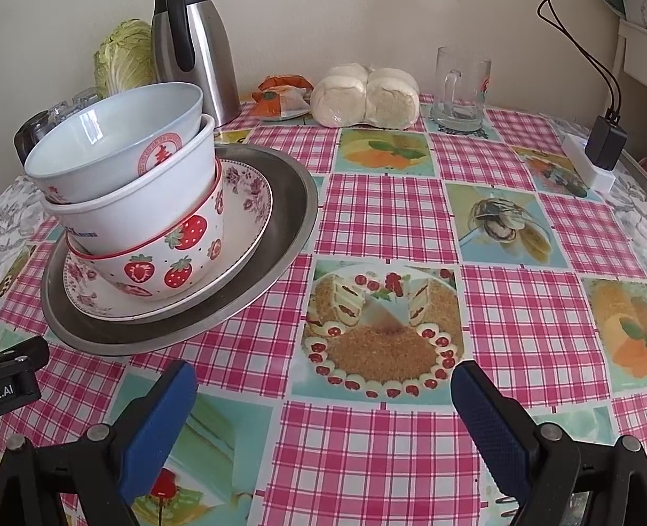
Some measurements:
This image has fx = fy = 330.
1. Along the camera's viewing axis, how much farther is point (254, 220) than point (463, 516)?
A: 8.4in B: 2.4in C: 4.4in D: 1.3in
C
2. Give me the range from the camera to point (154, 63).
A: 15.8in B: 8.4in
A
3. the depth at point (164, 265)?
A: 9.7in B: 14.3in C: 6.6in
C
